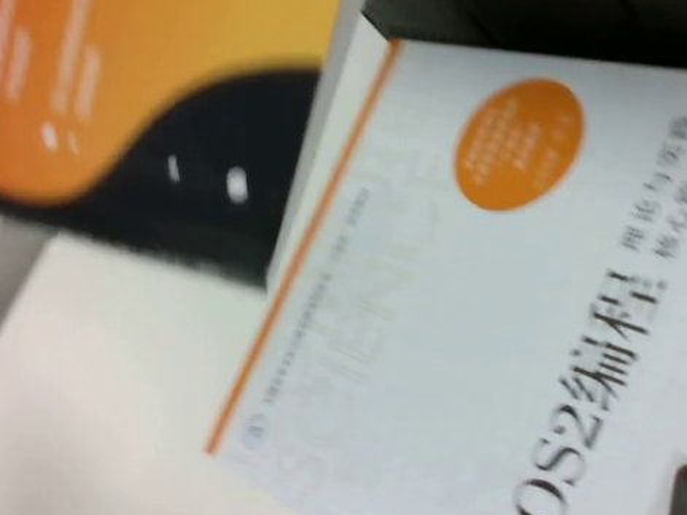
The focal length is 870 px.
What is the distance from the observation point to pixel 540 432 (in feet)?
0.852

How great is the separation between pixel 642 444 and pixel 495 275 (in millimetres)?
76

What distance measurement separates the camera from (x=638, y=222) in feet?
0.867

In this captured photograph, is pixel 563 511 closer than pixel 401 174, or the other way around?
pixel 563 511

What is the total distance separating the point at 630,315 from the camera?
25.5 cm

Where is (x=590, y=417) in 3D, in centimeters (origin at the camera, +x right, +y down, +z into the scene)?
(7.2, 4.7, 25.2)

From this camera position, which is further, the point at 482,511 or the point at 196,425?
the point at 196,425

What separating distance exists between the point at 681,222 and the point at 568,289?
0.039m

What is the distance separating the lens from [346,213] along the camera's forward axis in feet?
1.141

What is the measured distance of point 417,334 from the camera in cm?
30.2

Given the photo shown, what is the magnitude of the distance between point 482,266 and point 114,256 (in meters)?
0.293

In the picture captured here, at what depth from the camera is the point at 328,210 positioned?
35.4cm

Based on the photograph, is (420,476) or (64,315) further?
(64,315)

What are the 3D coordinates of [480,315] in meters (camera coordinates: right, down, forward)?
(0.045, 0.019, 0.288)

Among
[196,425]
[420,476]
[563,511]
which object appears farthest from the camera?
[196,425]

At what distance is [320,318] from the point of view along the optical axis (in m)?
0.334

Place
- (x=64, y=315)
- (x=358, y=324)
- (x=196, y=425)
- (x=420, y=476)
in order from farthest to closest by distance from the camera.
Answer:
(x=64, y=315), (x=196, y=425), (x=358, y=324), (x=420, y=476)

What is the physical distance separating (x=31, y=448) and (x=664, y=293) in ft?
1.234

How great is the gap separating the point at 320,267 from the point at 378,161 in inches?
1.89

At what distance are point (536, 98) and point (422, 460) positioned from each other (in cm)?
13.2

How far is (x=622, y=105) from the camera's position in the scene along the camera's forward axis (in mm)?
284

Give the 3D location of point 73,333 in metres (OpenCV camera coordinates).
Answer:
(-0.157, 0.044, 0.517)

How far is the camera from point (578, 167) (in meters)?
0.285
